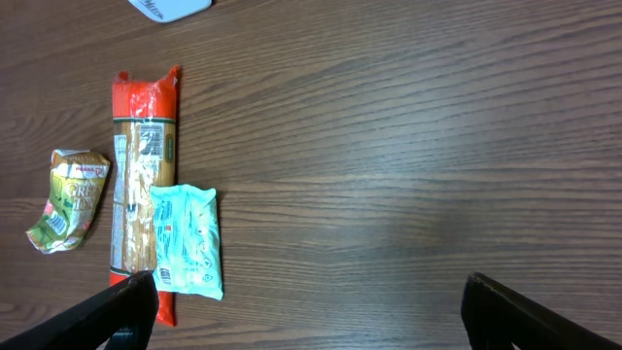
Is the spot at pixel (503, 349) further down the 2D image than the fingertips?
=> Yes.
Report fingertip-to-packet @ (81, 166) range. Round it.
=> 16 in.
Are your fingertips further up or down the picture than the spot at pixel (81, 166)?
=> Down.
